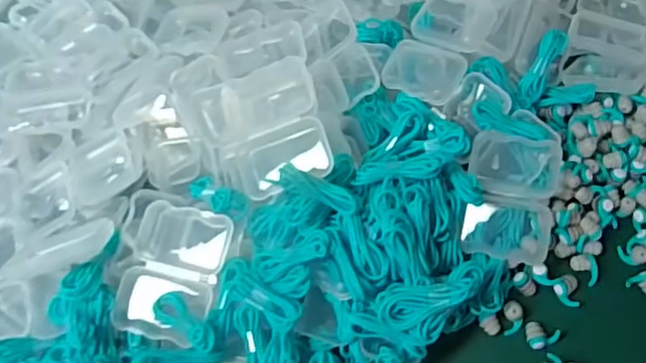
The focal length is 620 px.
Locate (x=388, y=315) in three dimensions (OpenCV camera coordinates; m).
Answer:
(0.037, 0.071, 0.340)

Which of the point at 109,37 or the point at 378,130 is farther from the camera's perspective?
the point at 109,37

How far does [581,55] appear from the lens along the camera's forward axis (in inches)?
15.97

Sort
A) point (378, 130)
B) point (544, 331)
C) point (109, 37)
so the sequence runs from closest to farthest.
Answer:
1. point (544, 331)
2. point (378, 130)
3. point (109, 37)

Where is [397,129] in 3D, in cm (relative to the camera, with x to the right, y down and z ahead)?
(4.8, -3.4, 39.4)

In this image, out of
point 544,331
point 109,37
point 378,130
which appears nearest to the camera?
point 544,331

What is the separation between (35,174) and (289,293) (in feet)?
0.65

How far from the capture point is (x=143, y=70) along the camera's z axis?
1.463 feet

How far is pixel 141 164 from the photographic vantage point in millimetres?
440

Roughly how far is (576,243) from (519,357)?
0.07m

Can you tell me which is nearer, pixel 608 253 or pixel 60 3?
pixel 608 253

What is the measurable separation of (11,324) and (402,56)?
0.29m

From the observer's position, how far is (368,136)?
411 mm

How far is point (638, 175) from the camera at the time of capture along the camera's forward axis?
0.37 m

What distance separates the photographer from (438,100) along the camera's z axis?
381 millimetres

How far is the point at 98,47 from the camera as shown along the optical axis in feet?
1.56

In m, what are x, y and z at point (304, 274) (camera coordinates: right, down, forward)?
(-0.008, 0.052, 0.365)

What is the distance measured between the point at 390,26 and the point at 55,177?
0.24m

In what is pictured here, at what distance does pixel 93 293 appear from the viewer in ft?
1.31

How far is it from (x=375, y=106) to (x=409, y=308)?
13.9 centimetres

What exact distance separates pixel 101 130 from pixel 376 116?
182 mm

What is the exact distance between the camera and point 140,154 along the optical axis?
17.27 inches
